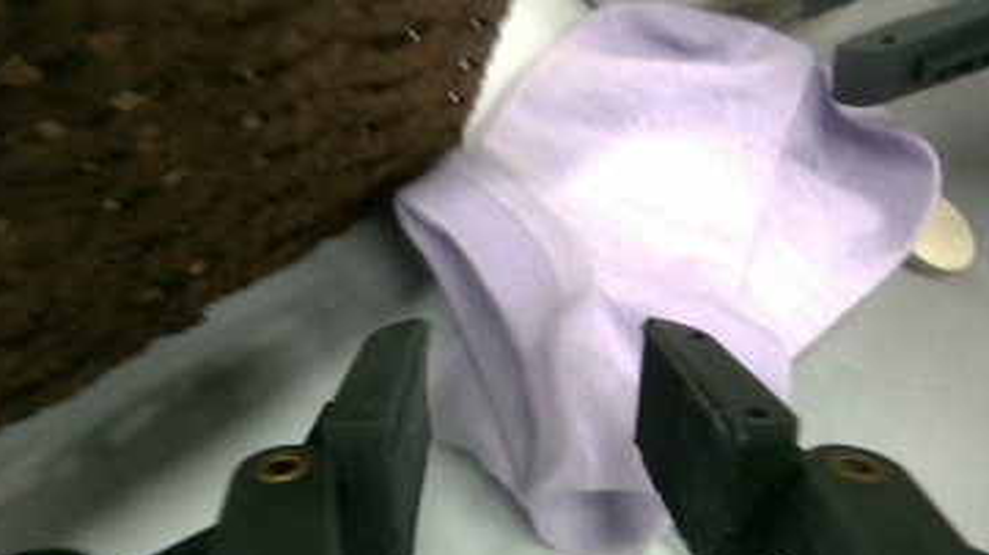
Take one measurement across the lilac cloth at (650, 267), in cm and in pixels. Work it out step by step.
Real span ≈ 10.6 cm
Opposite edges: (491, 127), (788, 388)
Span in pixels = √((788 - 491)² + (388 - 127)²) = 395 px
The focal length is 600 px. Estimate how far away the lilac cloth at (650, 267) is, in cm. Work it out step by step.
Distance = focal length · real span / span in pixels = 600 · 10.6 / 395 = 16.1 cm
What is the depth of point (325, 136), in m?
0.118
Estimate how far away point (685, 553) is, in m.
0.142
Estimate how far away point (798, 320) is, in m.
0.169
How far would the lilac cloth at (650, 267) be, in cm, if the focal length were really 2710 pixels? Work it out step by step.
Distance = focal length · real span / span in pixels = 2710 · 10.6 / 395 = 72.7 cm
